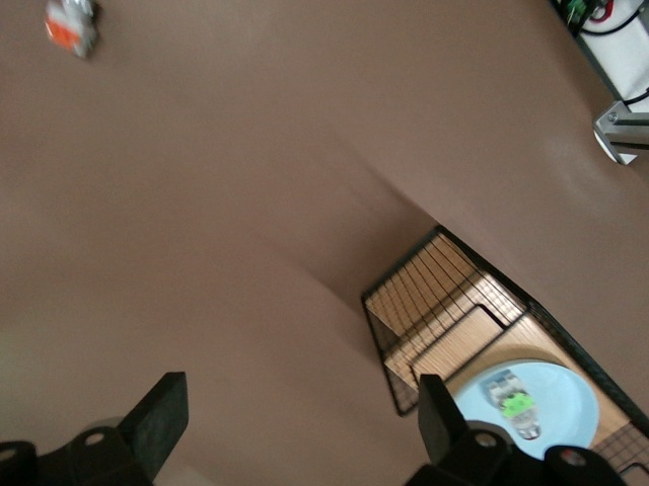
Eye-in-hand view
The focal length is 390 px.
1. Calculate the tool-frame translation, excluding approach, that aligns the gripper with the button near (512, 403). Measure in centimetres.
Right 21.6 centimetres; down 13.5 centimetres.
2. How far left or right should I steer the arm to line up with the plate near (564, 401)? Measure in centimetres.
Right 28.5 centimetres.
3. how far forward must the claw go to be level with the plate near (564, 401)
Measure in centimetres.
27.8 centimetres.
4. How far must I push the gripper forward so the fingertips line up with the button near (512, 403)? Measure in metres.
0.260 metres.
